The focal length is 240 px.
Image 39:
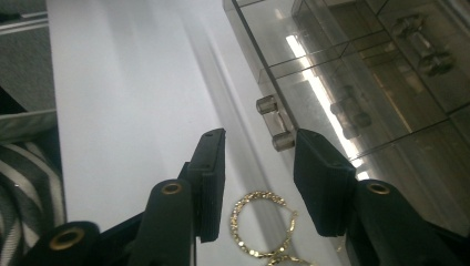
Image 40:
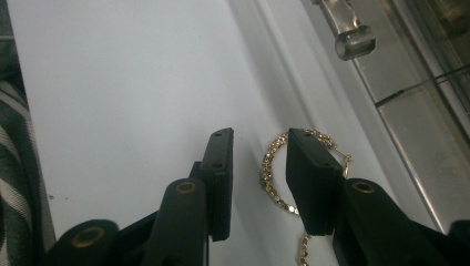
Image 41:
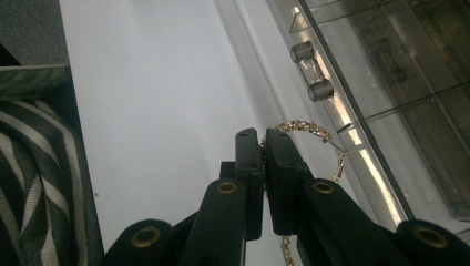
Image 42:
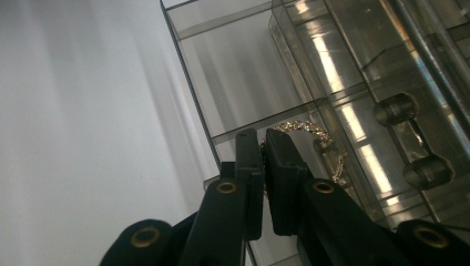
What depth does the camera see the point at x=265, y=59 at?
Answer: about 0.193 meters
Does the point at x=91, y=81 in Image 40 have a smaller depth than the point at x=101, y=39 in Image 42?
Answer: yes
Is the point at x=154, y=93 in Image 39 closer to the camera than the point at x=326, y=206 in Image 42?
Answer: no
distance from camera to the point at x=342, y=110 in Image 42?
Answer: about 0.135 meters
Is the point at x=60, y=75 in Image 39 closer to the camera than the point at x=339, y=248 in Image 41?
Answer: no
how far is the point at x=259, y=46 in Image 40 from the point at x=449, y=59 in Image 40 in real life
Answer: about 0.106 meters
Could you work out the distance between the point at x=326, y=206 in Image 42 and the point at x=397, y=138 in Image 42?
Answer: about 0.056 meters
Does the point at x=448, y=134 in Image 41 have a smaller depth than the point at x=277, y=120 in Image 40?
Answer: no
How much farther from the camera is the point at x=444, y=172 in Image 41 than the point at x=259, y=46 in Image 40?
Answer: 0.021 meters
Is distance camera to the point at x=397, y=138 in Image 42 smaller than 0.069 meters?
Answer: no
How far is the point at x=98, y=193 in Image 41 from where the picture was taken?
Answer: about 0.153 meters
